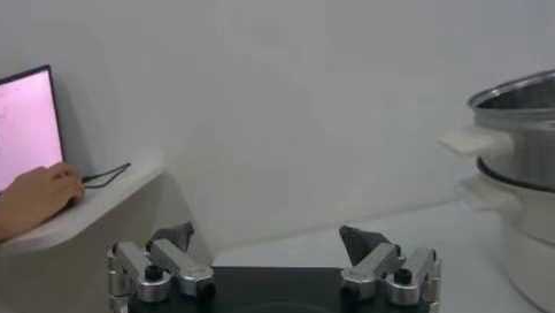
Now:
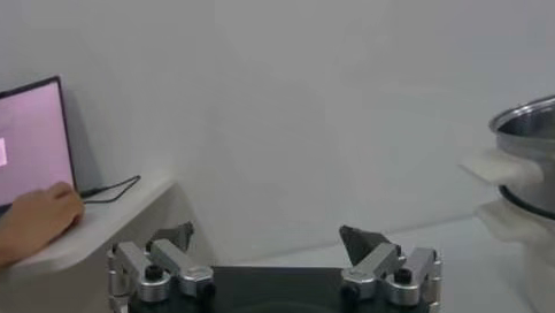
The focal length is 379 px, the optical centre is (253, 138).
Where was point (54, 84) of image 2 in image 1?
[45, 73]
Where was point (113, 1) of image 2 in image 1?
out of view
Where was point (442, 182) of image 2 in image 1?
[427, 166]
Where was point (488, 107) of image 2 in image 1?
[471, 92]
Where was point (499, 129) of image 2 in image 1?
[476, 106]
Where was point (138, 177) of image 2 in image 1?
[128, 164]
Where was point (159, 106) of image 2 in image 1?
[149, 94]
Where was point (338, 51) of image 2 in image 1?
[325, 38]
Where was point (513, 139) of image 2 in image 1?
[487, 113]
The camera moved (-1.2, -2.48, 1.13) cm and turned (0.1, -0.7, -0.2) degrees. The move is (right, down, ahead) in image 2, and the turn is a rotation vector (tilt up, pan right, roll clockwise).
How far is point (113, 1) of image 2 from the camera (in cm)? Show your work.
Same point in image 1: out of view, so can't triangulate
Depth by eye ≈ 72.1 cm
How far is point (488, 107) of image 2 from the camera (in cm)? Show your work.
Same point in image 1: (471, 92)
Lens distortion: small
With the camera's turn undone = (471, 92) rotated by (-0.1, 0.7, 0.2) degrees = (477, 93)
Parallax in y = 93 − 107 = -14 px
Pixels from centre = 93 − 138 = -45 px
Depth = (focal length × move down − pixels from centre × move ahead) / parallax = (379 × (-2.48) − (-45) × 1.13) / (-14) = (-939.92 − (-50.85)) / (-14) = -889.07 / (-14) = 63.5 cm
